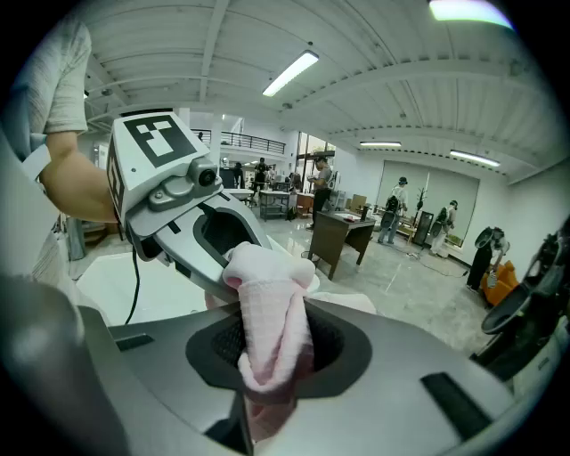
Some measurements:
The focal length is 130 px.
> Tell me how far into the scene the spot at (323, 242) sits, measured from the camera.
5.4 ft
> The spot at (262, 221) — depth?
11.7 ft
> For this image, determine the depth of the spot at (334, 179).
9.1 ft
